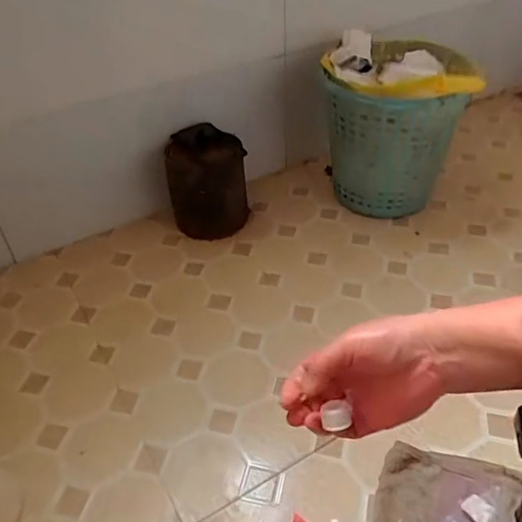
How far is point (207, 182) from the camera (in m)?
0.895
